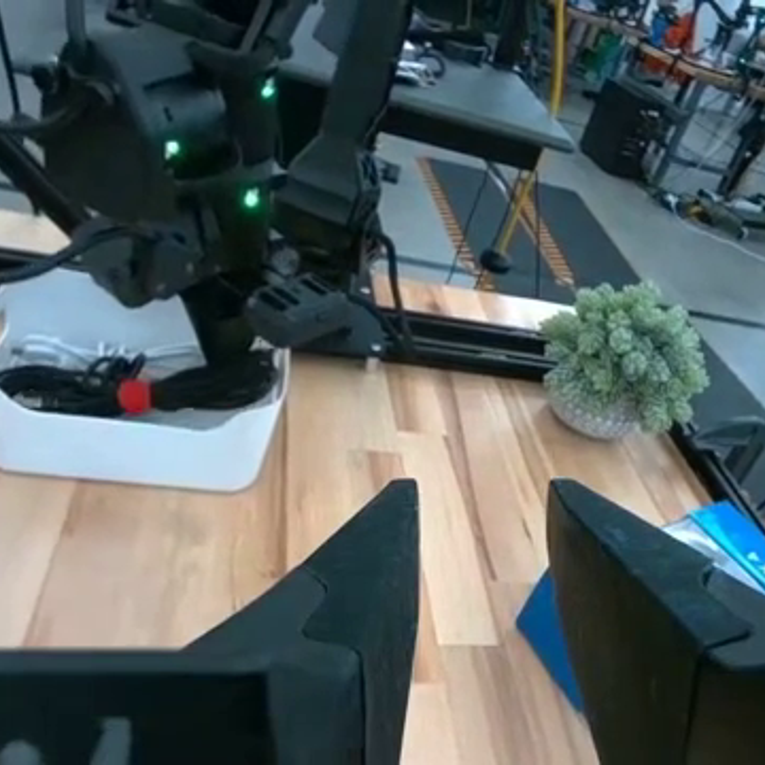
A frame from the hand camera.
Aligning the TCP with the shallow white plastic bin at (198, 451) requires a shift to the left.
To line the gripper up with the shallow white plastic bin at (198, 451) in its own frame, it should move 16.4cm to the left and 14.6cm down.
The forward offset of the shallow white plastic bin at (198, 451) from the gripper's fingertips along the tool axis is 31.6cm.
